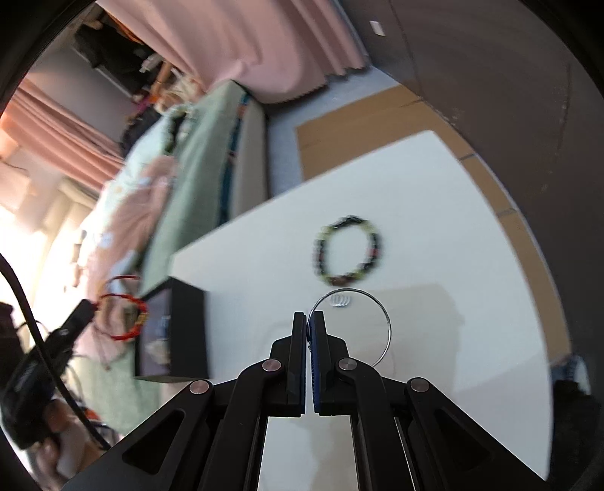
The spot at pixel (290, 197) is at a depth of 275 millimeters.
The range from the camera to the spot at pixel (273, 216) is 277 millimeters.
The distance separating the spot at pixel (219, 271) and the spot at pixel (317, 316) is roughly 213 millimeters.
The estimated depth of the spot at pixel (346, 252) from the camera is 209 millimeters.
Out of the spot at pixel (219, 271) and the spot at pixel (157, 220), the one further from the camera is the spot at pixel (157, 220).
